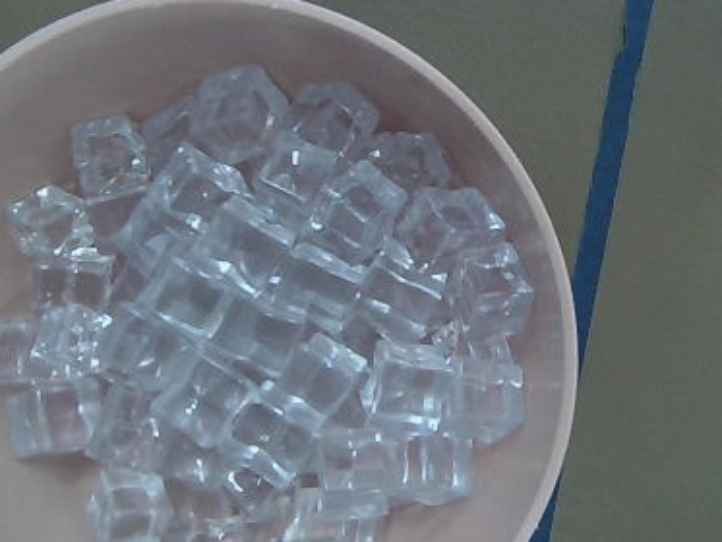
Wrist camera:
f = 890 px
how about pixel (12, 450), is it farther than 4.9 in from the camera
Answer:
yep
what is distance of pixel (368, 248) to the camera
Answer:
roughly 11.3 in
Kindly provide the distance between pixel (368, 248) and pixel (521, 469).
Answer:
roughly 3.3 in
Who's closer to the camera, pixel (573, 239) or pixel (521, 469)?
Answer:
pixel (521, 469)
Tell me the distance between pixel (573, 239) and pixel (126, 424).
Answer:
roughly 6.7 in
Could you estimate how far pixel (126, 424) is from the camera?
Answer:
roughly 12.1 in
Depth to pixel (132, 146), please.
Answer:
roughly 12.0 in
